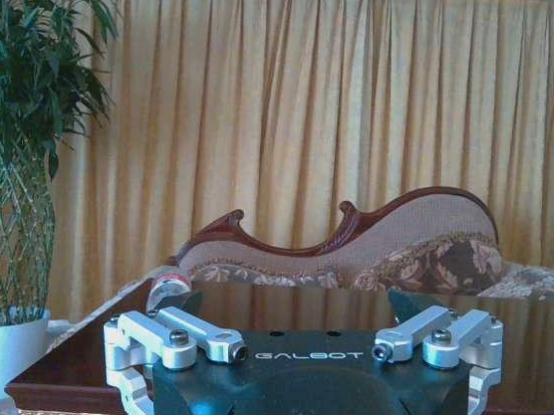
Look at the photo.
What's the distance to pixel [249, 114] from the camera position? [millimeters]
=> 2483 millimeters.
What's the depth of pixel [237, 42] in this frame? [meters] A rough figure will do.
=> 2.48 meters.
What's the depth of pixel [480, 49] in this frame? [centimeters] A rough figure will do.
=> 255 centimeters.
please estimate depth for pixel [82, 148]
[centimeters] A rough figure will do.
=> 243 centimeters.
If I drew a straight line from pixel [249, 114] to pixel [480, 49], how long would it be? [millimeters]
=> 1575 millimeters.
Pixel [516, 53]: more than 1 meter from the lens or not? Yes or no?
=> Yes.
